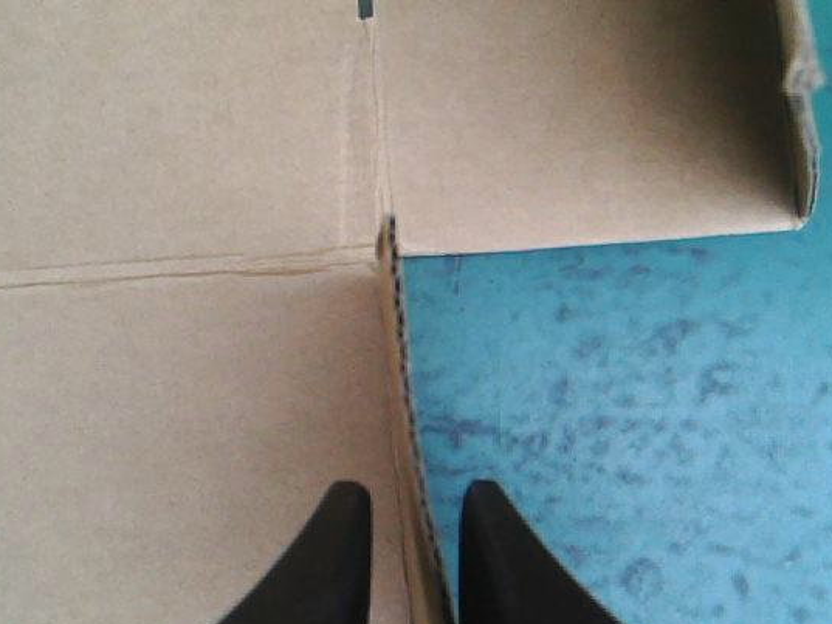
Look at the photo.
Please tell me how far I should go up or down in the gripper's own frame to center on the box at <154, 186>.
42 mm up
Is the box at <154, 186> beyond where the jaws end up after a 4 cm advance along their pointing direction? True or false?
True
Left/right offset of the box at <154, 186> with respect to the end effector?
61 mm left
